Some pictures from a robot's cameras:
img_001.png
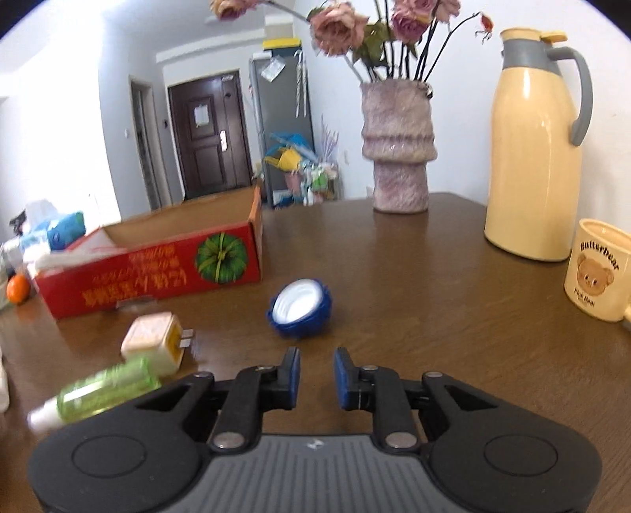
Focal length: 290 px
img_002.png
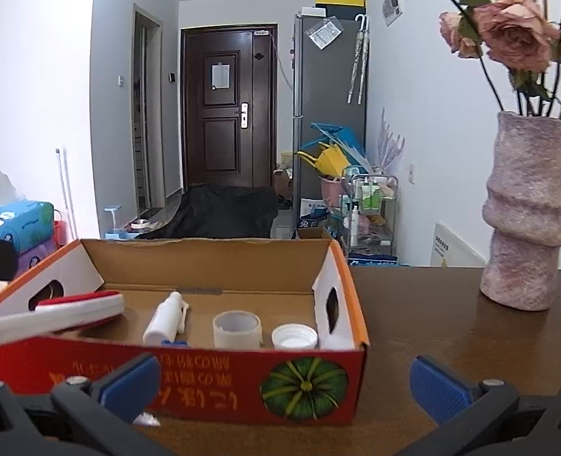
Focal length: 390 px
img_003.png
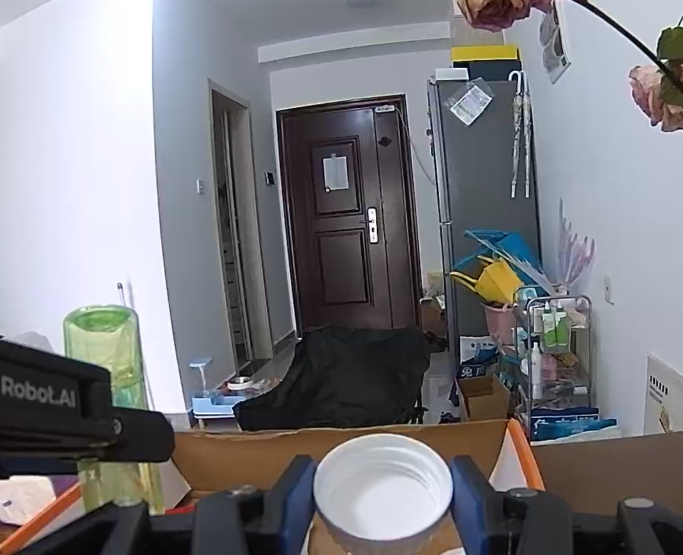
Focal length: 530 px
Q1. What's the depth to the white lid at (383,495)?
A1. 13.0 cm

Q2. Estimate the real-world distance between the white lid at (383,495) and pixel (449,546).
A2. 26.4 cm

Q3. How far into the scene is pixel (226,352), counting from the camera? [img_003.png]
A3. 344.0 cm

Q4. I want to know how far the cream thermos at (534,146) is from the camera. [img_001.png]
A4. 24.5 cm

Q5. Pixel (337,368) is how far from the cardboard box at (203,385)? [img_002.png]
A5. 9.1 cm

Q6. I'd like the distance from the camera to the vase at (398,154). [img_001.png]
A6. 43.3 cm

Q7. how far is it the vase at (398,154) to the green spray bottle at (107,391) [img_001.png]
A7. 48.7 cm

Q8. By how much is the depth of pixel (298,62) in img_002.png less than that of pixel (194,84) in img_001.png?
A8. 68.6 cm

